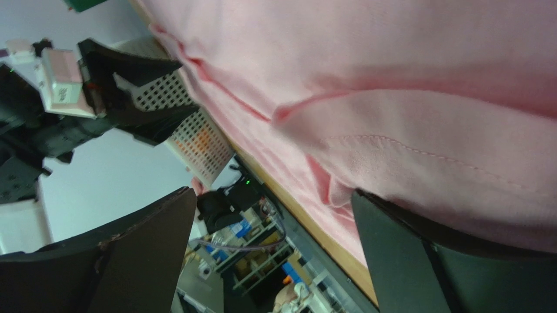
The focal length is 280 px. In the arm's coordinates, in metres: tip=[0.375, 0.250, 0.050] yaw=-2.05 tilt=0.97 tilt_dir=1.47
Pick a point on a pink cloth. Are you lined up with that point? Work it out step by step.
Pink cloth: at (381, 96)
Where the gripper would land if lowered straight down: (326, 149)
Error right in the picture ≈ 0.014 m
Error up in the picture ≈ 0.071 m
Picture right, in the arm's axes = (cos(yaw), sin(yaw)) = (cos(-2.05), sin(-2.05)) = (-0.461, -0.887)
Picture up, in the arm's axes = (-sin(yaw), cos(yaw)) = (0.887, -0.461)
Move = error right * picture right + error up * picture up = 0.014 * (-0.461, -0.887) + 0.071 * (0.887, -0.461) = (0.057, -0.045) m
Target = tip + move = (0.375, 0.250) + (0.057, -0.045) = (0.432, 0.205) m
Length of the move = sqrt(0.057^2 + (-0.045)^2) = 0.073 m
Lined up (within 0.02 m)? 0.073 >= 0.02, so no
